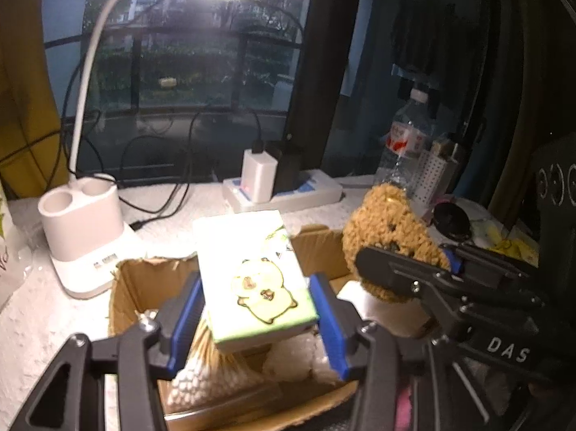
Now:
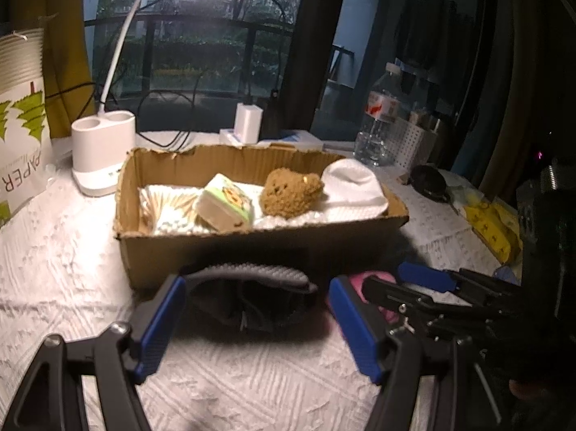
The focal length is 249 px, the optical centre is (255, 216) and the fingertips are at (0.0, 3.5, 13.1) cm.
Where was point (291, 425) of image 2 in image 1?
out of view
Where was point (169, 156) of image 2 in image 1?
[170, 265]
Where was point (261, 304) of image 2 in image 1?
out of view
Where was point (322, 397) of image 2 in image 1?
out of view
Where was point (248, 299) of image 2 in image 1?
out of view
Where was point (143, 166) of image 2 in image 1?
[136, 278]
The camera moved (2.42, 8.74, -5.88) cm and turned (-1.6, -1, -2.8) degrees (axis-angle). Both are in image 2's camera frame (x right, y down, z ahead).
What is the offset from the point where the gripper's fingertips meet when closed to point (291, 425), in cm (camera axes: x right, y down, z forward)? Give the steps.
Match in image 1: out of view, so can't triangulate
Depth by eye ≈ 11.4 cm
Right of the camera ≈ 2.2 cm
Down from the camera ≈ 13.2 cm
From the fingertips = (right, down, depth) − fingertips = (2.2, 13.2, 11.4) − (0.0, 3.5, 13.1) = (2.2, 9.7, -1.7) cm
If I closed now, would that point be between the fingertips? no
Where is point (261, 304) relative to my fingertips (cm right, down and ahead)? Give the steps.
Match in image 1: out of view, so can't triangulate
Depth by eye ≈ 16.1 cm
Right of the camera ≈ 0.4 cm
Down from the camera ≈ 6.0 cm
From the fingertips = (right, down, depth) − fingertips = (0.4, 6.0, 16.1) − (0.0, 3.5, 13.1) = (0.4, 2.5, 3.0) cm
If I closed now, would that point be between the fingertips? no
